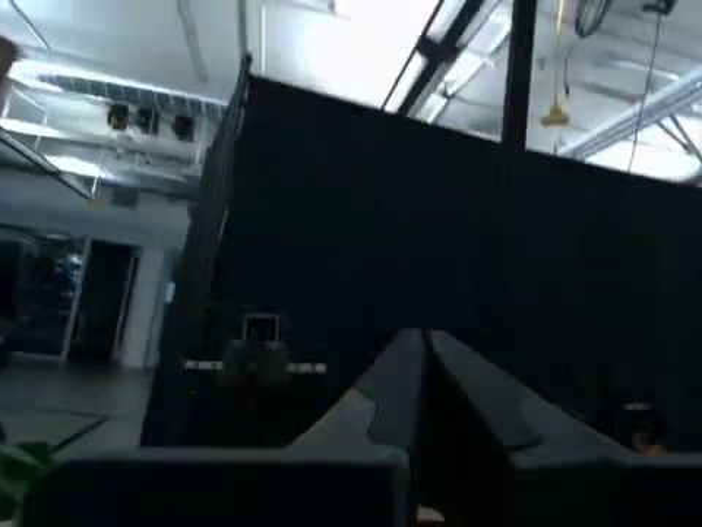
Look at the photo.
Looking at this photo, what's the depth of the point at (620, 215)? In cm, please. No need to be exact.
About 126 centimeters.
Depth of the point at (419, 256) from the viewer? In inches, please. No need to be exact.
Roughly 43 inches.
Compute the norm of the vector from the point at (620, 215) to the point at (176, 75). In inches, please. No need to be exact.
It's about 143 inches.
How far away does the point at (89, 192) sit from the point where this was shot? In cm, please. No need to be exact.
452 centimeters, roughly.
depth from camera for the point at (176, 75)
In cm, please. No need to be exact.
Depth: 386 centimeters.
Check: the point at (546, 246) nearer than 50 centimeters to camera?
nope
